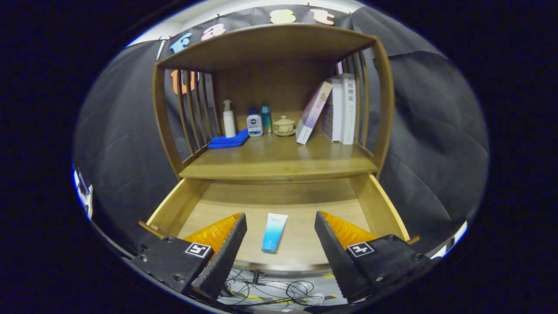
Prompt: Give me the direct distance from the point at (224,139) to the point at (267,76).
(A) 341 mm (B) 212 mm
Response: A

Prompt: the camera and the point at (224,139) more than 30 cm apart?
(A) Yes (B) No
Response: A

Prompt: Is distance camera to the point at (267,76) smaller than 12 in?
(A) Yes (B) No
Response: B

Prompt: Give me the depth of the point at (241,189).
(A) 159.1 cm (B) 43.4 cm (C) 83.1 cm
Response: B

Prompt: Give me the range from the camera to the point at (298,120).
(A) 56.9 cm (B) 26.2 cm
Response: A

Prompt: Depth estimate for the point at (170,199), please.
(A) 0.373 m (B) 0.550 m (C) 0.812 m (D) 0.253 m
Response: D

